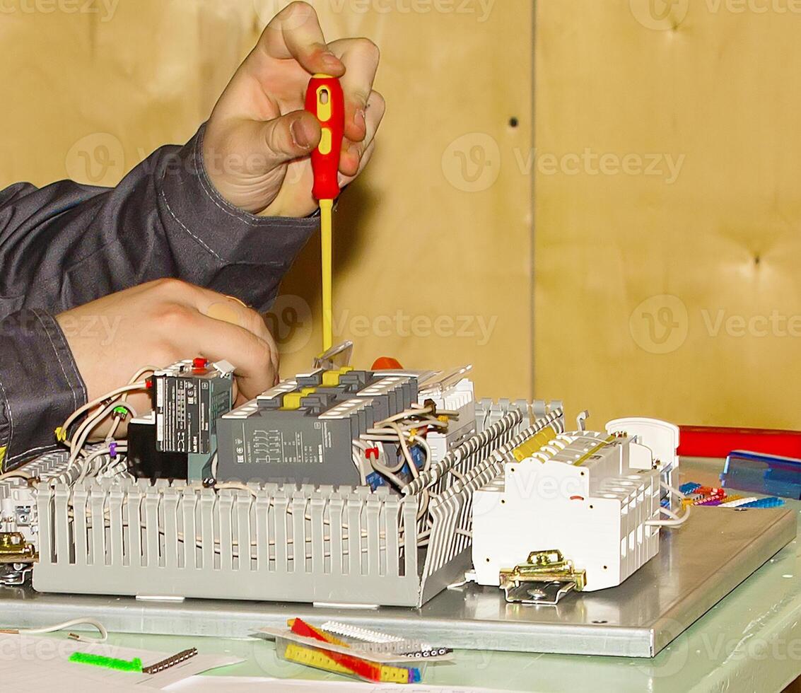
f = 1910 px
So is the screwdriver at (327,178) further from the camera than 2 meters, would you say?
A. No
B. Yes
A.
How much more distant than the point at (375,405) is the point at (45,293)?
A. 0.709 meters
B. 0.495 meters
B.
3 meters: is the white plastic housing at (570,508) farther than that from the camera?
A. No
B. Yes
A.
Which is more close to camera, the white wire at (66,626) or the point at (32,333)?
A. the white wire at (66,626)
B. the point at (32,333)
A.
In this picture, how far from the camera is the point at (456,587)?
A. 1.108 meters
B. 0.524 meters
A.
